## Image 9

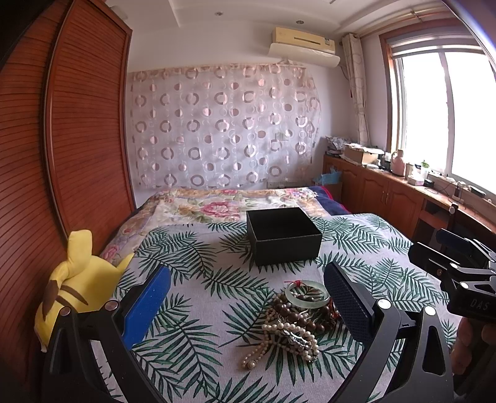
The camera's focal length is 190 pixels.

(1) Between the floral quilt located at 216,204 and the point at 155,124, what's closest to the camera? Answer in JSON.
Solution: {"estimate": "floral quilt located at 216,204"}
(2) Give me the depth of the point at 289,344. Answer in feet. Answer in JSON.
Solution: {"estimate_ft": 0.6}
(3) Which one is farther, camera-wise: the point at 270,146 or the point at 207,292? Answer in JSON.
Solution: {"estimate": "point at 270,146"}
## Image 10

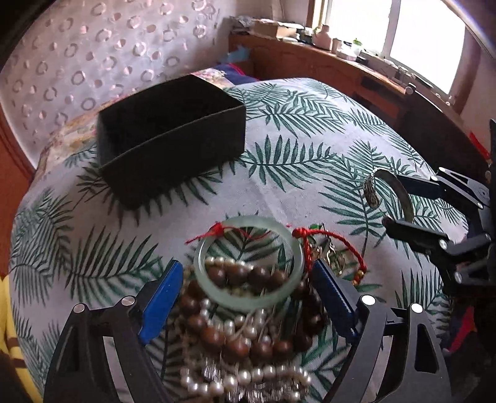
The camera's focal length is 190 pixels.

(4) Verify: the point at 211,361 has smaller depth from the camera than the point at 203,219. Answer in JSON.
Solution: {"estimate": true}
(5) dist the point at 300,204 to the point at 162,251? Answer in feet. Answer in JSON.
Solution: {"estimate_ft": 0.4}
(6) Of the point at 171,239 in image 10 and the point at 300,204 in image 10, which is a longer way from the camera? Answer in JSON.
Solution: {"estimate": "point at 300,204 in image 10"}
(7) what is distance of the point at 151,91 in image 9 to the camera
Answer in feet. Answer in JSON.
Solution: {"estimate_ft": 5.4}
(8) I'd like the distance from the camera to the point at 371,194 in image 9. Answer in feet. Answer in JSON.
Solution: {"estimate_ft": 4.9}
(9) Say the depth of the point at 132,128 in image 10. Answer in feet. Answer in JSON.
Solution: {"estimate_ft": 0.6}
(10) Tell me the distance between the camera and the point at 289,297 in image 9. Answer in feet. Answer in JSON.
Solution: {"estimate_ft": 0.8}
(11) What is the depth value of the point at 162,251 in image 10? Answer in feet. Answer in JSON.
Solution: {"estimate_ft": 0.4}
